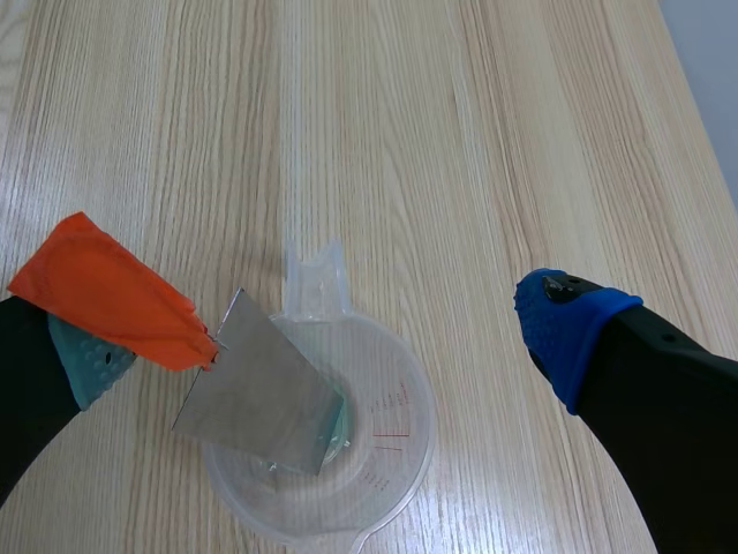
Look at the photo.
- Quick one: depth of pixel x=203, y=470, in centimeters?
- About 24.2 centimeters.
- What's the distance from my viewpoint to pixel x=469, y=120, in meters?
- About 0.366 meters.
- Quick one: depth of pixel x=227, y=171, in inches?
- About 12.0 inches.
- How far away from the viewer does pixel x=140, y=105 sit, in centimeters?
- About 30.7 centimeters.
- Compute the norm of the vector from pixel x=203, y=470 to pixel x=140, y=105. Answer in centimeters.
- About 24.1 centimeters.
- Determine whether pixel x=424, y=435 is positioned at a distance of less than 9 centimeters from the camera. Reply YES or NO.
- NO.
